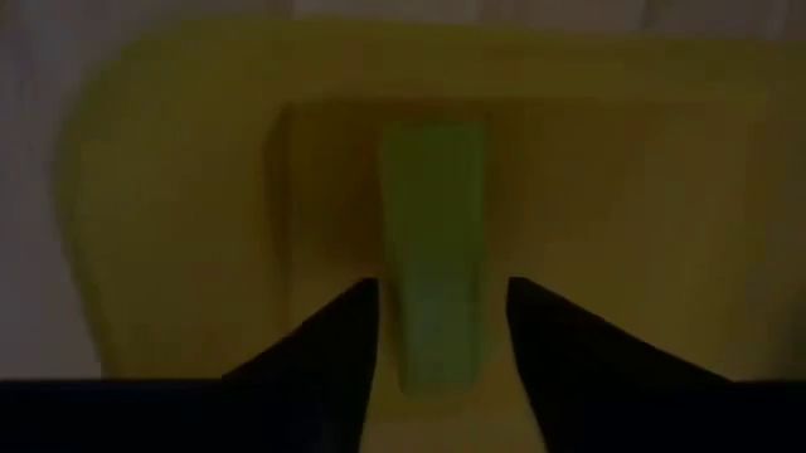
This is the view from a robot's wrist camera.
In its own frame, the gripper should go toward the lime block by 0.2 cm to the left and 1.0 cm up.
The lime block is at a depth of 11.5 cm.
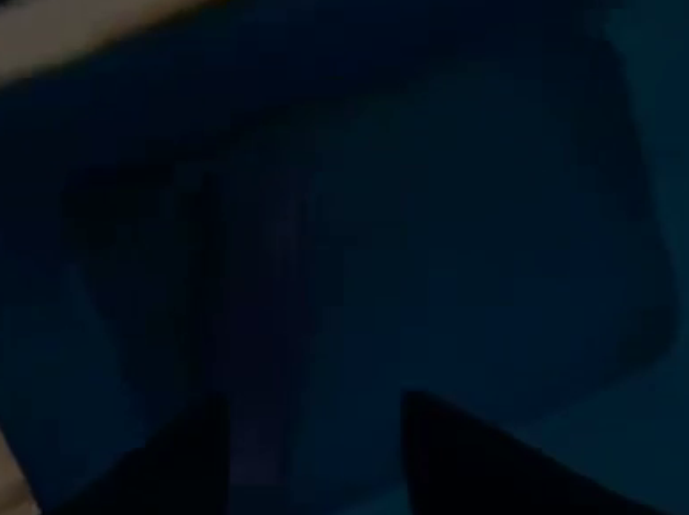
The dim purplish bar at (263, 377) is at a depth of 15.6 cm.
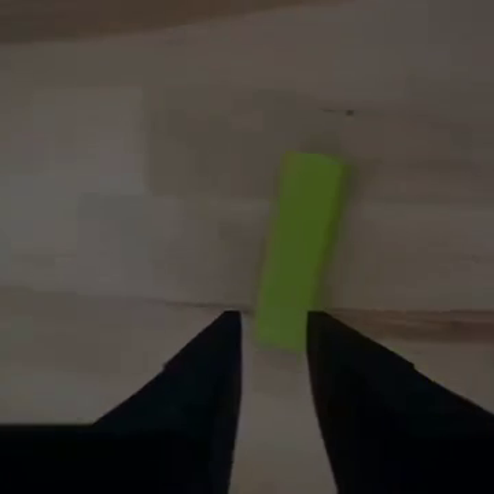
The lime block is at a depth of 17.4 cm.
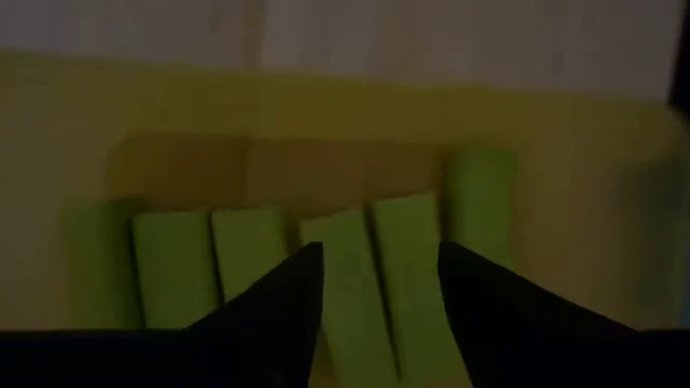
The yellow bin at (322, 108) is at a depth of 14.1 cm.
